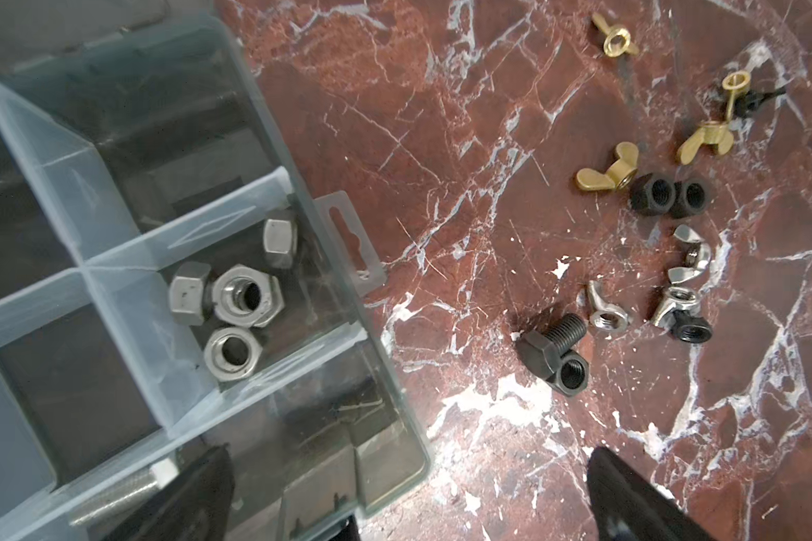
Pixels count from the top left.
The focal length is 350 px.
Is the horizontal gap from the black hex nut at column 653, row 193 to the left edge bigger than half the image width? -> yes
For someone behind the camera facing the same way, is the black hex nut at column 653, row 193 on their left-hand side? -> no
